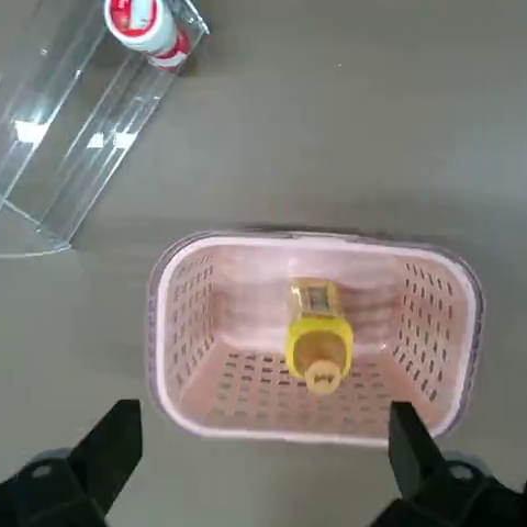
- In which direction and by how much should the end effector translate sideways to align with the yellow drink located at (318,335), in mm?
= right: 29
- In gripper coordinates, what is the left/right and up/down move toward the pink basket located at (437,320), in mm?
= right: 155, then down: 37
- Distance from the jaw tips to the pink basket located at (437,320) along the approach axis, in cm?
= 28.3
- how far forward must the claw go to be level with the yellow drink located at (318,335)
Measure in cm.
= 21.6
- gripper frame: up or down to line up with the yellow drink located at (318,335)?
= down
